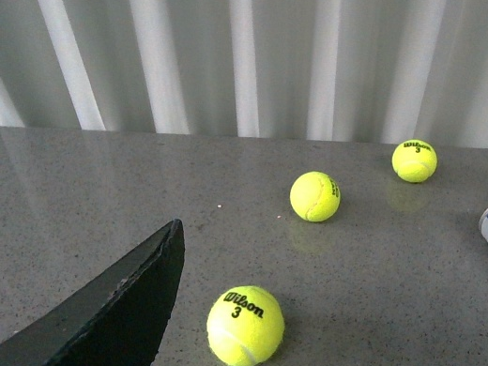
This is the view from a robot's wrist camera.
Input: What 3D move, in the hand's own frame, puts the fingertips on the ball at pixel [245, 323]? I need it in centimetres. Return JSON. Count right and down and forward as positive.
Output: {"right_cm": -5.4, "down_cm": 20.7, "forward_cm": 12.4}
